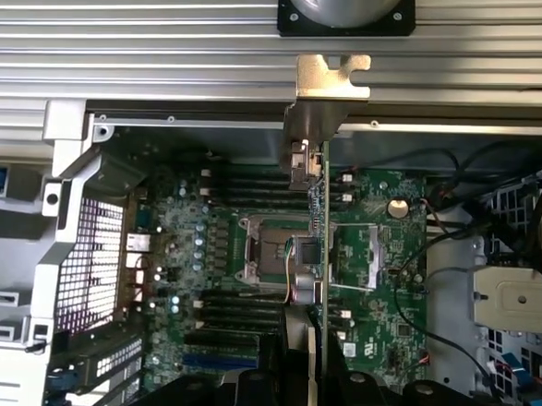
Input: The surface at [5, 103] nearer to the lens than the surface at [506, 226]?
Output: no
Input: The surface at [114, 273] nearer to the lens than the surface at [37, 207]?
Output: yes
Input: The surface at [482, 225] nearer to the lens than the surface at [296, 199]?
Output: yes
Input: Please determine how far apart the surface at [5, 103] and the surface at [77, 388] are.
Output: 37.4 centimetres
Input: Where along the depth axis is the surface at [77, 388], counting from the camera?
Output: 26.8 centimetres
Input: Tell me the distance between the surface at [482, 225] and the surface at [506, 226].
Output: 3.6 centimetres
